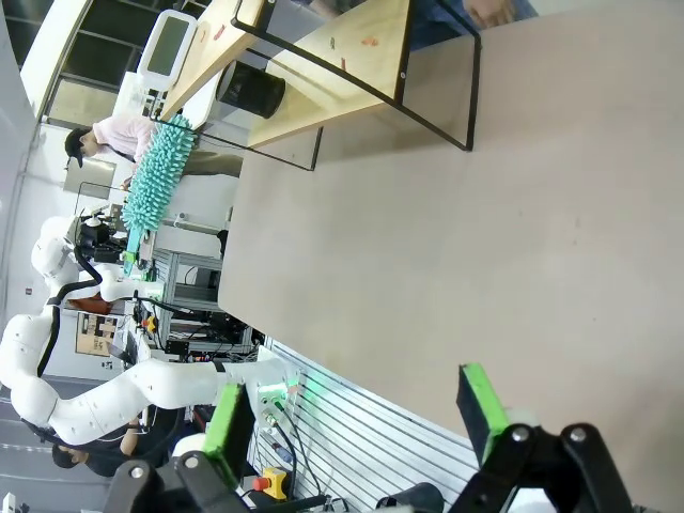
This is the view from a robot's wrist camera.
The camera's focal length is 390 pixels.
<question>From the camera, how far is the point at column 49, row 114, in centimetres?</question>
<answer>about 384.7 centimetres</answer>
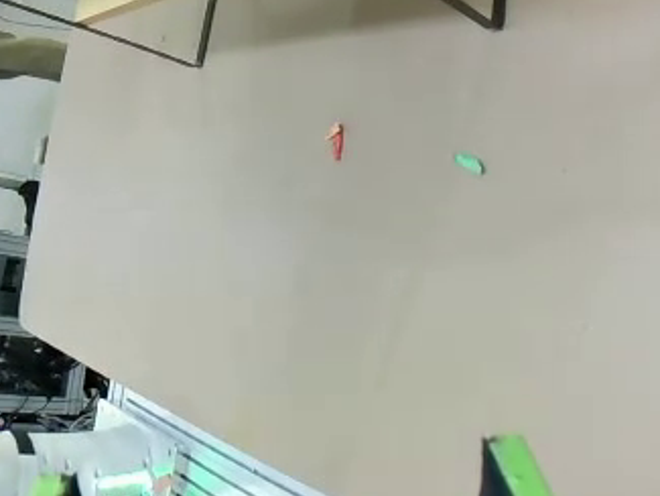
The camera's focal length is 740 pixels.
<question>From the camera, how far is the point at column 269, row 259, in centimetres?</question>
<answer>about 67.3 centimetres</answer>
